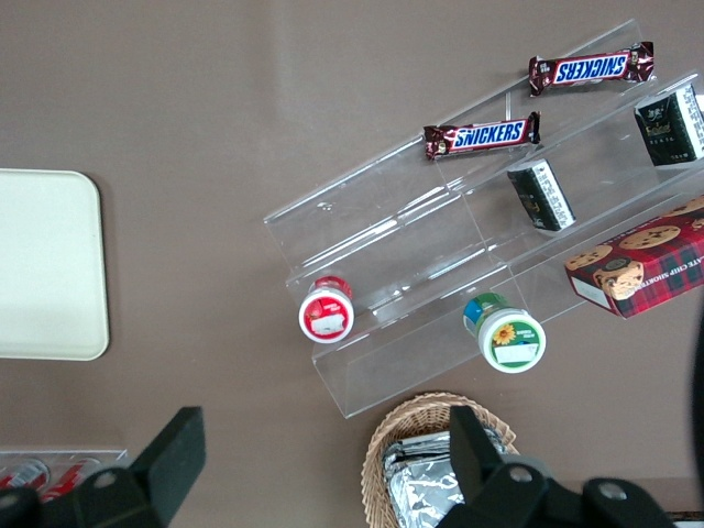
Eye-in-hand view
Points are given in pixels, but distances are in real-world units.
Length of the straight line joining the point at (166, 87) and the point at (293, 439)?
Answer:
About 50.2 cm
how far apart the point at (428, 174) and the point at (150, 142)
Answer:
About 35.9 cm
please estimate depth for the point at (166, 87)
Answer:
About 54.9 cm
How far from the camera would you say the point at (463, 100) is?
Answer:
About 55.6 cm
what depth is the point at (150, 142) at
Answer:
About 56.0 cm
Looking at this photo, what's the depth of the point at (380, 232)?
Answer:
About 57.6 cm
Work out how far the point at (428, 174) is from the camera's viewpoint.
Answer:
About 56.5 cm
